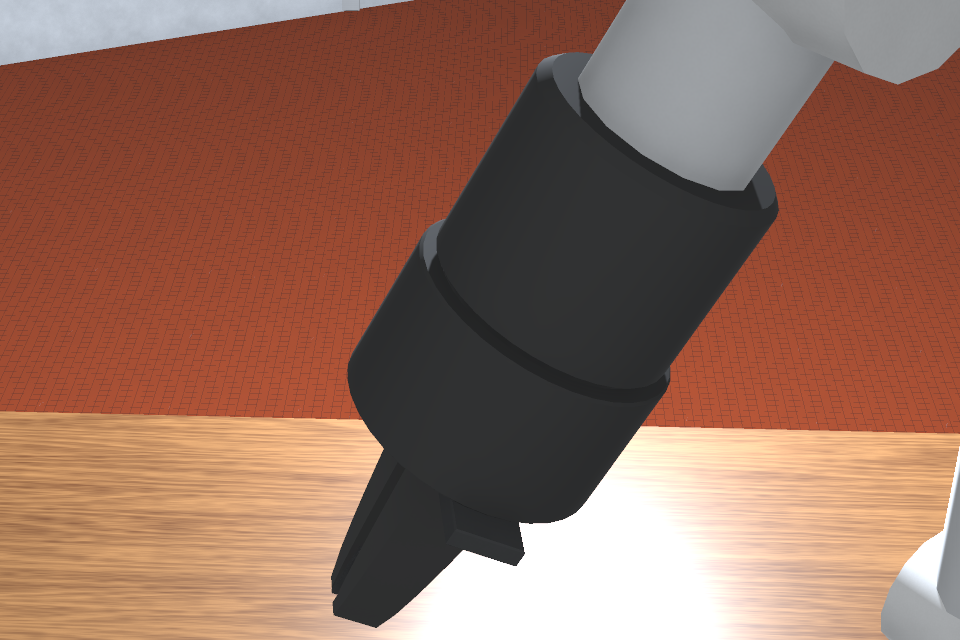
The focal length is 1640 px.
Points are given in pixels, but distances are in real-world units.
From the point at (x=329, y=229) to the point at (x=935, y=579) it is 228 cm.
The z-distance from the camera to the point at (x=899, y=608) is 86 cm.
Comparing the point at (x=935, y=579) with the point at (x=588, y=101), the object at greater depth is the point at (x=935, y=579).
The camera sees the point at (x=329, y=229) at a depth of 305 cm.
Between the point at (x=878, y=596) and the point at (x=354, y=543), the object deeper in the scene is the point at (x=878, y=596).
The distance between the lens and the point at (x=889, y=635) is 87 cm.
